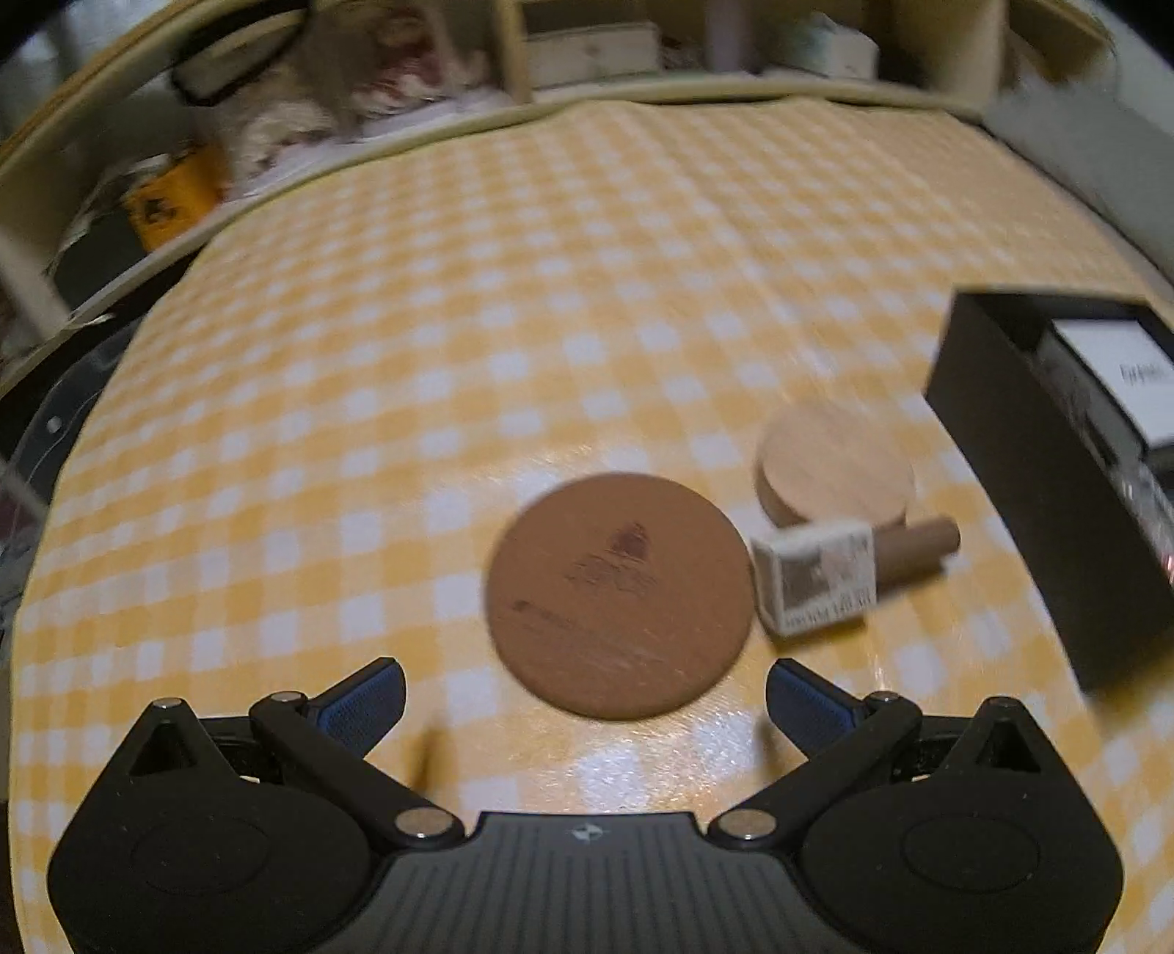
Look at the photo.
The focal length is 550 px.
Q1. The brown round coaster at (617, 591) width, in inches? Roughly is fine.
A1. 4 in

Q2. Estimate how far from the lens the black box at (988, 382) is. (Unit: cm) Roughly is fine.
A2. 18 cm

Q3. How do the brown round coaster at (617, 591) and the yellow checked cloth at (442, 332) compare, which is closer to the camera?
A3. the brown round coaster

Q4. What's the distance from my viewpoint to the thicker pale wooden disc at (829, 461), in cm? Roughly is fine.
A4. 20 cm

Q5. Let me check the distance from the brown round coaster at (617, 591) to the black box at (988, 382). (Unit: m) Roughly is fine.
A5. 0.19 m

